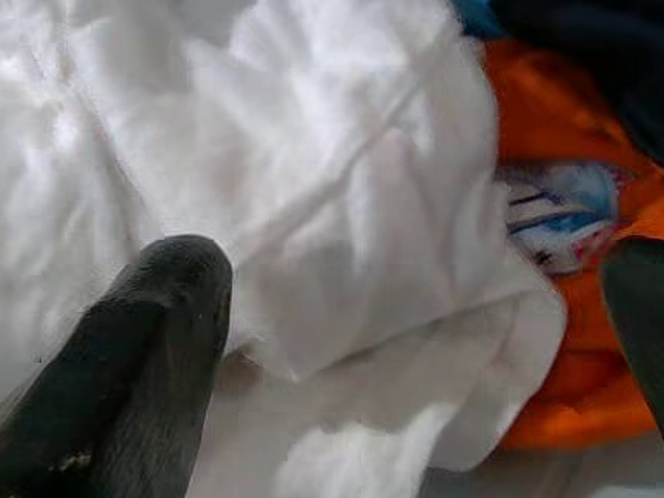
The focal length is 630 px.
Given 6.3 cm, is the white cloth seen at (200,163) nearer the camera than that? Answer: no
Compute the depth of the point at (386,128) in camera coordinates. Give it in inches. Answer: approximately 5.3 in
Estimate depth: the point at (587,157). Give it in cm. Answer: approximately 17.6 cm
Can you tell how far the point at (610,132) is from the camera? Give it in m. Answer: approximately 0.178 m
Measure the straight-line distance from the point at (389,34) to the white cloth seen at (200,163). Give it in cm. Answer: approximately 5.2 cm
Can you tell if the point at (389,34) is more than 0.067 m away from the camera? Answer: yes
